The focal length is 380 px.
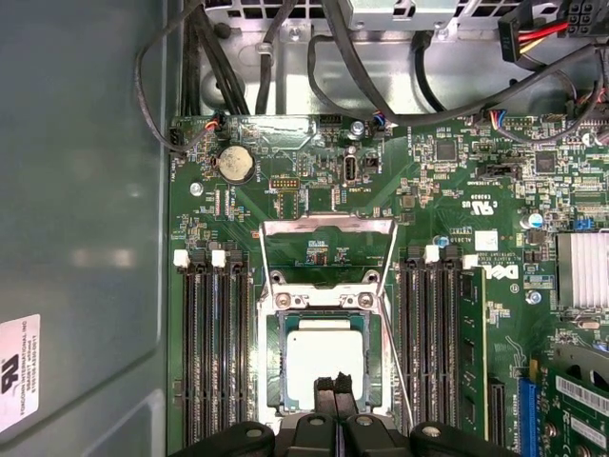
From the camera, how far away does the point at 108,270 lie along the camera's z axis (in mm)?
159

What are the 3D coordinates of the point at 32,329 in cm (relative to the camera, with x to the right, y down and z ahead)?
(-8.3, 3.0, 11.5)

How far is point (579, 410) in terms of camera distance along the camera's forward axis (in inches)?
6.68

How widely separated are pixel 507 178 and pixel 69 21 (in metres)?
0.224

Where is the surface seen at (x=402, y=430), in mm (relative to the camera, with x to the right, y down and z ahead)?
(56, 112, 213)

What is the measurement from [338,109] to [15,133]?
0.513 ft

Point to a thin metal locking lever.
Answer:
(394,351)

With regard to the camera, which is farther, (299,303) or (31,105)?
(299,303)

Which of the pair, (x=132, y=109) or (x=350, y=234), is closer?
(x=132, y=109)

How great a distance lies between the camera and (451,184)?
8.64 inches

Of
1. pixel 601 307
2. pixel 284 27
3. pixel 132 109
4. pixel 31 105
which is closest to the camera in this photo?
pixel 31 105

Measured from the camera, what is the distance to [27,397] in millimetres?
113

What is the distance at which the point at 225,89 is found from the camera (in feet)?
0.770

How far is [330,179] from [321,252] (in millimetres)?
43

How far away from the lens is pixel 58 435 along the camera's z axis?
12.6cm

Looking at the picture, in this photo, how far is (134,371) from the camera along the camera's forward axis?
7.16 inches

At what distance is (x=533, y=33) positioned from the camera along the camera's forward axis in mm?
181

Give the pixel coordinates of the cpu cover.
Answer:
[354, 224]

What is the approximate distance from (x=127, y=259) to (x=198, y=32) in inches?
5.79
